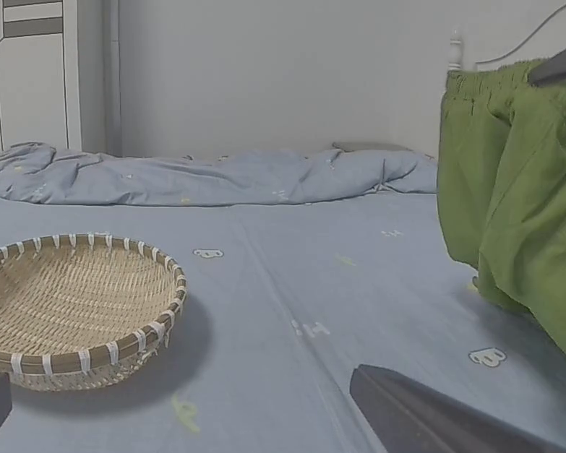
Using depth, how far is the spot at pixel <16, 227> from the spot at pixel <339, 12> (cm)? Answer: 183.1
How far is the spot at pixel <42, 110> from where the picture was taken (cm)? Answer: 115.5
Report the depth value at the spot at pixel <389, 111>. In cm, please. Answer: 208.1
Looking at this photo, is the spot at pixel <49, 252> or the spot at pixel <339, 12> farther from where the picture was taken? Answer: spot at pixel <339, 12>
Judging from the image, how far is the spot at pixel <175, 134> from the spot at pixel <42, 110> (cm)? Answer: 73.9
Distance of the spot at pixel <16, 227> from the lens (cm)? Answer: 63.4
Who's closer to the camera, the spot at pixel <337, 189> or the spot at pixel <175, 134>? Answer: spot at pixel <337, 189>
